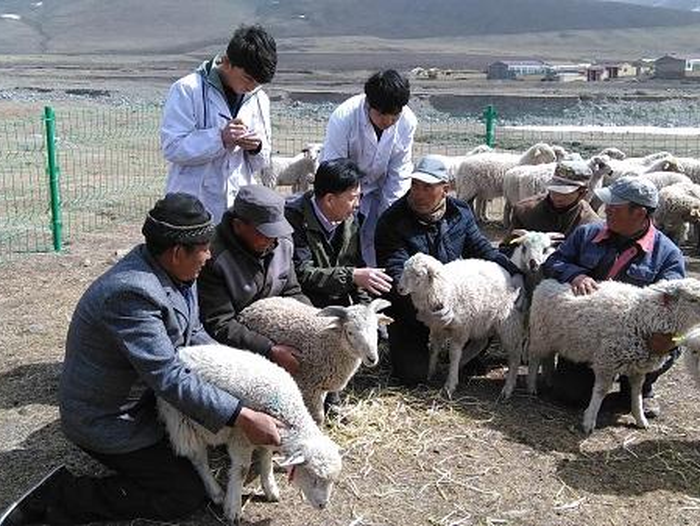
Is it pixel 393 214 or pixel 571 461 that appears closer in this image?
pixel 571 461

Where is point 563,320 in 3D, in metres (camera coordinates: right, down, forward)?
(1.33, 0.36, 5.33)

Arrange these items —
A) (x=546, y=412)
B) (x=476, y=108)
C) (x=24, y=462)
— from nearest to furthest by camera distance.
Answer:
(x=24, y=462), (x=546, y=412), (x=476, y=108)

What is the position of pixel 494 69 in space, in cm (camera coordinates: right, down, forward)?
(927, -1238, 5470)

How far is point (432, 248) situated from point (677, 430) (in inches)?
75.7

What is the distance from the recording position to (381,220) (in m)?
5.80

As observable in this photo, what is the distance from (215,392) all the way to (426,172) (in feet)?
7.55

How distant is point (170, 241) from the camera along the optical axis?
150 inches

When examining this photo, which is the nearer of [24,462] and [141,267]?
[141,267]

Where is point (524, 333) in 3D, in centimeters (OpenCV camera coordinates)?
(119, 48, 583)

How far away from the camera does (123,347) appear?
3.77m

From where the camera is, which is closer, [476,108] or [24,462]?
[24,462]

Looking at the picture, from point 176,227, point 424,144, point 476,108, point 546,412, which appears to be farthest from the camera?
point 476,108

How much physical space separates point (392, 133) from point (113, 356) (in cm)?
286

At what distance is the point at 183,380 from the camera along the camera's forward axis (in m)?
3.79

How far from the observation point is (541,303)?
18.0ft

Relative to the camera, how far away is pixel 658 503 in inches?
176

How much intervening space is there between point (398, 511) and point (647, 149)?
1549 centimetres

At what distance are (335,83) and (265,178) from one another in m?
36.5

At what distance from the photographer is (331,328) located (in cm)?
471

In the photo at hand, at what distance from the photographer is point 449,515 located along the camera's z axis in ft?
14.1

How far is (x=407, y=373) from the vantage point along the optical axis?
580 cm

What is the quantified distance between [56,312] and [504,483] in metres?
4.10
